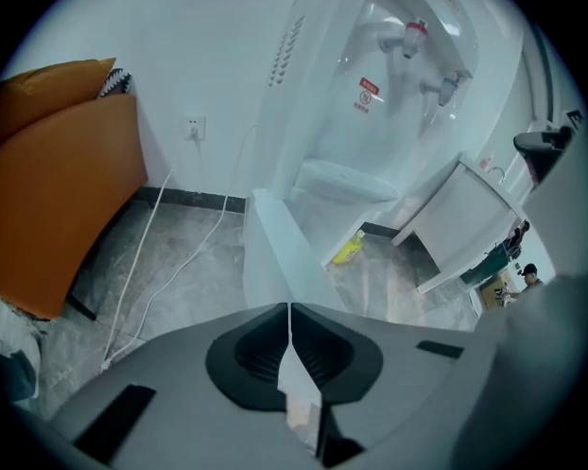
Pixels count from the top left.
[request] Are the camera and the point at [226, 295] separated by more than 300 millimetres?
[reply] Yep.
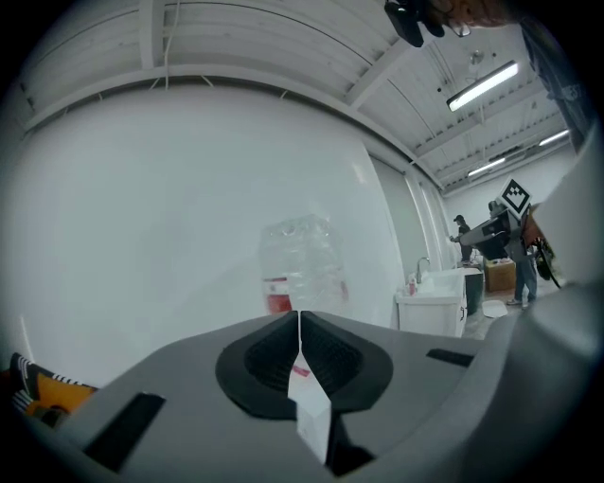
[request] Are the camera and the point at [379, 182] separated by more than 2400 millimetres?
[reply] Nope.
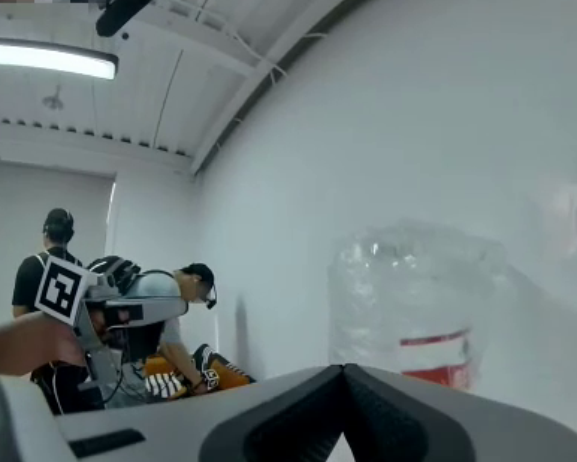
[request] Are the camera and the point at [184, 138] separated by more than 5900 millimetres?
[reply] Nope.
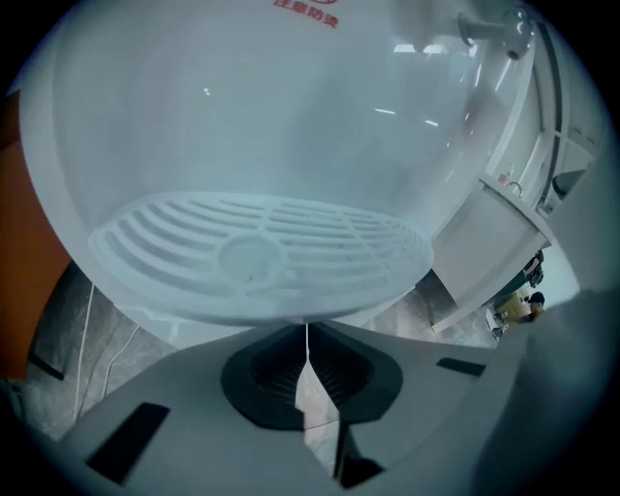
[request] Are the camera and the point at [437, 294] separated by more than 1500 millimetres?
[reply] Nope.
